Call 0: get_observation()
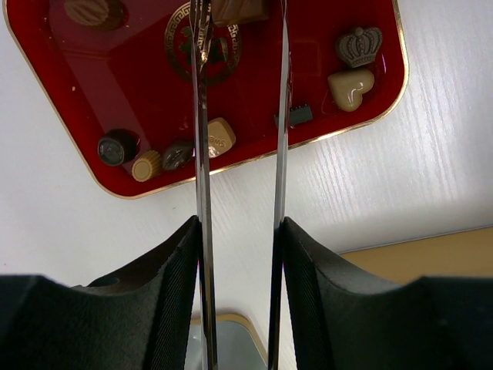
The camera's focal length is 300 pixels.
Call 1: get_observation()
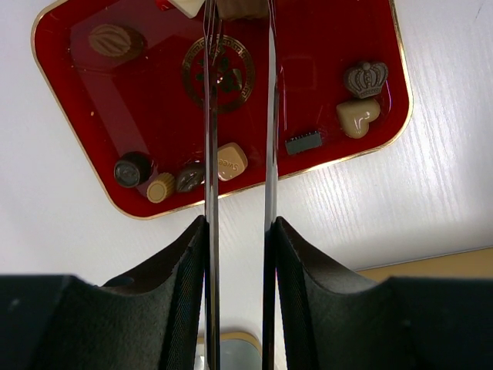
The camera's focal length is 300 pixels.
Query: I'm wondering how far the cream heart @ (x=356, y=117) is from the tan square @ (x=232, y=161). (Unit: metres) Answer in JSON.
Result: {"result_m": 0.094}
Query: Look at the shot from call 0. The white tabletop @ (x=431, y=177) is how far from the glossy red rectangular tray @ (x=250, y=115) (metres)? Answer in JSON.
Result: {"result_m": 0.141}
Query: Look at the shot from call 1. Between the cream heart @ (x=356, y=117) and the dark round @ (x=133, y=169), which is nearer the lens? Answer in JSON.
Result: {"result": "cream heart"}
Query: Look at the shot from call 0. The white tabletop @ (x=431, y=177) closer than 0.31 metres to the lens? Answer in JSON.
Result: {"result": true}
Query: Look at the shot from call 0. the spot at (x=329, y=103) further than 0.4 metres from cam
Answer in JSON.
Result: {"result": false}
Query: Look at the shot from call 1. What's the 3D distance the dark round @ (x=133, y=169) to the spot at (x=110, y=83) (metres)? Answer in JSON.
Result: {"result_m": 0.069}
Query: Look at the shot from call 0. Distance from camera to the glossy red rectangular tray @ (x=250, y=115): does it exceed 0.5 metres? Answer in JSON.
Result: {"result": false}
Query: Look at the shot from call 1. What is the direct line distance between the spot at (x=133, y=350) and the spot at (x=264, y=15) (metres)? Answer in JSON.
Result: {"result_m": 0.208}
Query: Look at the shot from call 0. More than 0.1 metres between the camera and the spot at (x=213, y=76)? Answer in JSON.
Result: {"result": true}
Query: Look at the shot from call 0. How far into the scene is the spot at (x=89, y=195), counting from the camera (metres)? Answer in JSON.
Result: {"result_m": 0.274}
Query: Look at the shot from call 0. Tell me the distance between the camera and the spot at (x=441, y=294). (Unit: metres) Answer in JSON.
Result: {"result_m": 0.033}
